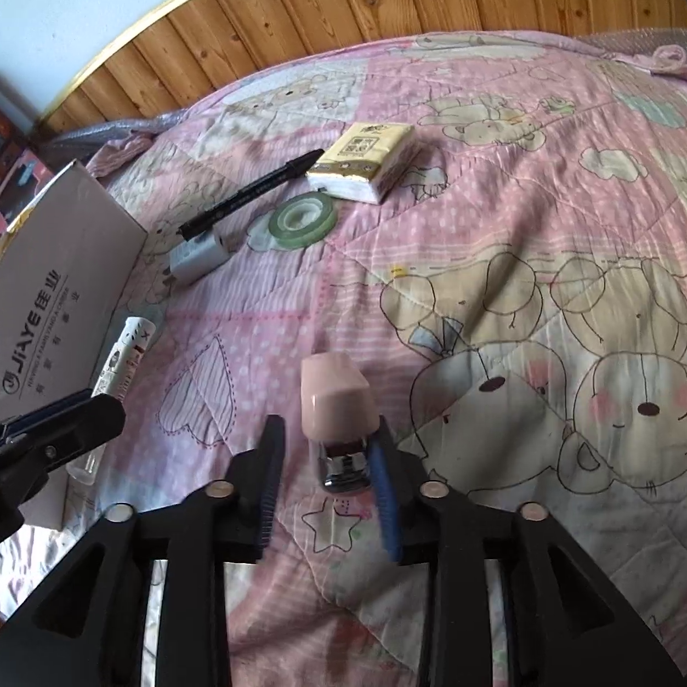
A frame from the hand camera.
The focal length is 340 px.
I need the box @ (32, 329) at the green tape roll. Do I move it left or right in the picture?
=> Right
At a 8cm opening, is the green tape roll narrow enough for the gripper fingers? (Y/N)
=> Y
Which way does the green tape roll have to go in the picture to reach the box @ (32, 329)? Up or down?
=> Down
